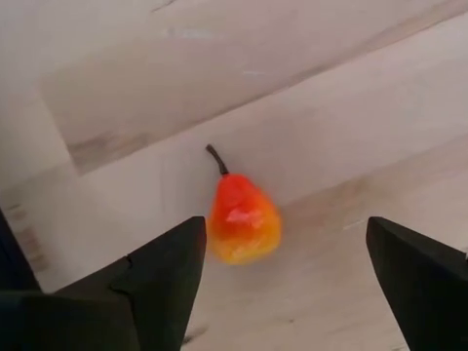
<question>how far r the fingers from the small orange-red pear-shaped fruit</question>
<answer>0.019 meters</answer>
